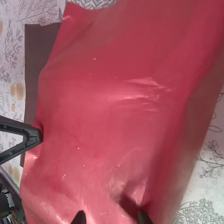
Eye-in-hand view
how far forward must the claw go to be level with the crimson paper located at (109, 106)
roughly 39 mm
